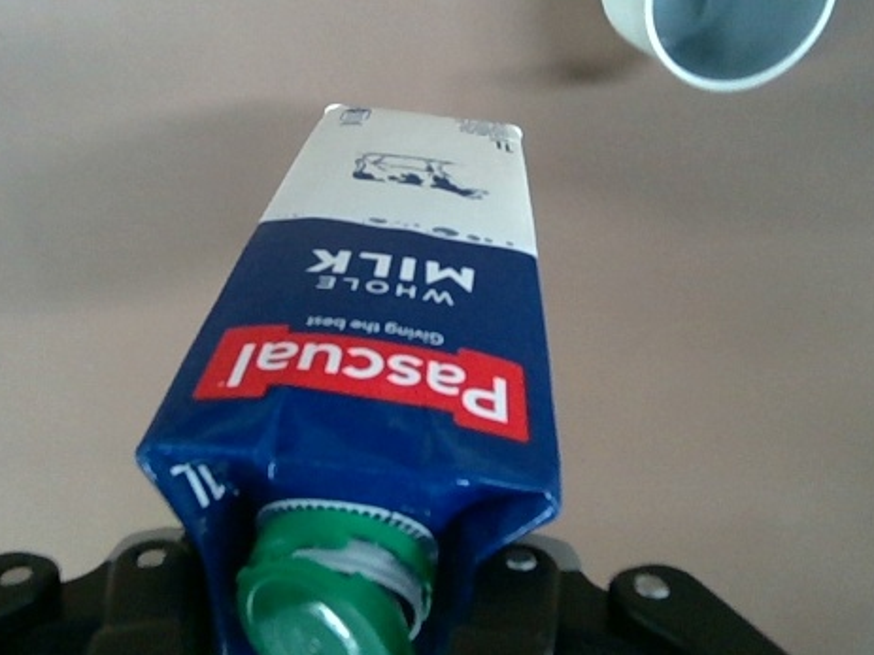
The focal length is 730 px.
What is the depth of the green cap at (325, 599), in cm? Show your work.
Physical size ≈ 2.9 cm
Edges: (238, 599), (427, 599)
Size in pixels = 427 − 238 = 189 px
Distance = focal length × physical size / size in pixels = 730 × 2.9 / 189 = 11.2 cm
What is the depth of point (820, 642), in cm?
63.2
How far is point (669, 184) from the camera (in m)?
0.452
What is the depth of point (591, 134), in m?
0.439
